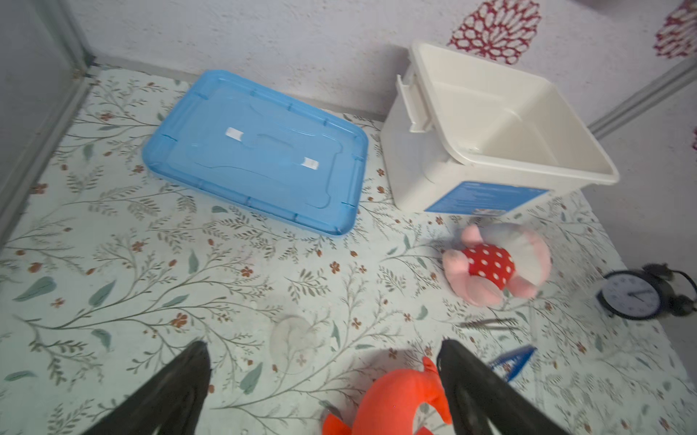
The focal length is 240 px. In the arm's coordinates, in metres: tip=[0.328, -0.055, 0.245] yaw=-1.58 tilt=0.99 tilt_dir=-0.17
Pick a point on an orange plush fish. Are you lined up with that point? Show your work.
Orange plush fish: pixel (405, 388)
Going straight down, the gripper lands at: (278, 360)
Offset right in the picture: about 0.143 m
Offset up in the picture: about -0.029 m
Picture right, in the arm's axes = (cos(yaw), sin(yaw)) = (cos(-1.58), sin(-1.58)) = (-0.009, -1.000)
Picture up, in the arm's axes = (-sin(yaw), cos(yaw)) = (1.000, -0.009)
Move = offset right * picture right + offset up * picture up = 0.143 * (-0.009, -1.000) + (-0.029) * (1.000, -0.009) = (-0.030, -0.143) m
Goal = tip + move = (0.328, -0.055) + (-0.030, -0.143) = (0.298, -0.198) m
Length of the move = sqrt((-0.030)^2 + (-0.143)^2) = 0.146 m
Lined up (within 0.02 m)? 0.146 >= 0.02, so no
